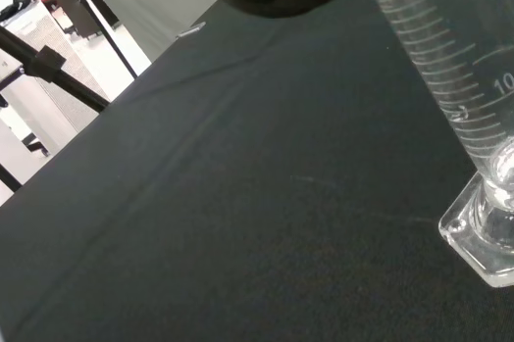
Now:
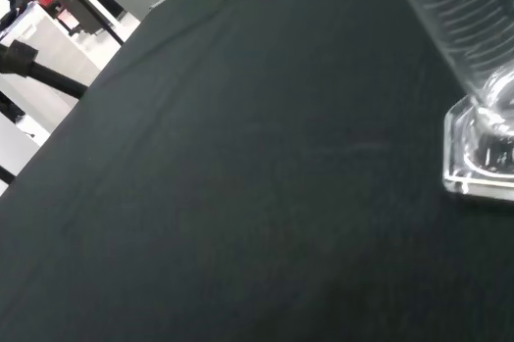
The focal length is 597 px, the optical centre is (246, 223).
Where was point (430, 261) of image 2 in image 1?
[494, 336]
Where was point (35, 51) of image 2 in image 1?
[64, 59]
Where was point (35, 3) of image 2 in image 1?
[39, 0]
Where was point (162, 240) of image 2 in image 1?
[209, 271]
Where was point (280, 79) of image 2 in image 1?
[329, 138]
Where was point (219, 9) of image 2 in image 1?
[257, 54]
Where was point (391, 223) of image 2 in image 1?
[455, 296]
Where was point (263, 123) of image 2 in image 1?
[314, 177]
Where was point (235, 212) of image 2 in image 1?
[289, 257]
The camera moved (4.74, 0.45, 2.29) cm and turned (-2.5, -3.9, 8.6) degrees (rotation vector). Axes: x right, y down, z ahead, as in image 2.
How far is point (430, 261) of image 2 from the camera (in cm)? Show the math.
In image 1: (494, 336)
Lens distortion: small
Corrected for the turn = (494, 336) rotated by (2.5, 3.9, -8.6) degrees = (554, 270)
Disparity in x = 554 - 430 = 124 px
Pixels from centre = 554 - 246 = 308 px
Depth = (focal length × move right - pixels from centre × move ahead) / disparity = (597 × 4.74 - 308 × 2.29) / 124 = (2829.78 - 705.32) / 124 = 2124.46 / 124 = 17.1 cm
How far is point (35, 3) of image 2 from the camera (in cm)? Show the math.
In image 1: (39, 0)
Lens distortion: small
Corrected for the turn = (39, 0) rotated by (2.5, 3.9, -8.6) degrees = (48, 6)
Disparity in x = 48 - 35 = 13 px
Pixels from centre = 48 - 246 = -198 px
Depth = (focal length × move right - pixels from centre × move ahead) / disparity = (597 × 4.74 - (-198) × 2.29) / 13 = (2829.78 - (-453.42)) / 13 = 3283.2 / 13 = 252.6 cm
